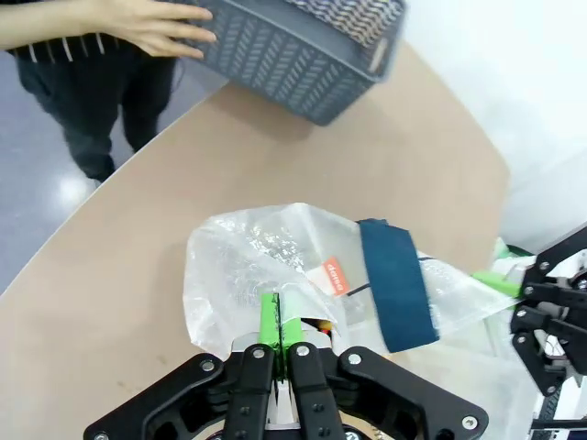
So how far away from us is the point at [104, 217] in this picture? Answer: 0.332 m
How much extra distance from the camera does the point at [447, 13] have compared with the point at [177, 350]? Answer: 0.548 m
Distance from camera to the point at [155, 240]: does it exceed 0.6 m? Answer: no
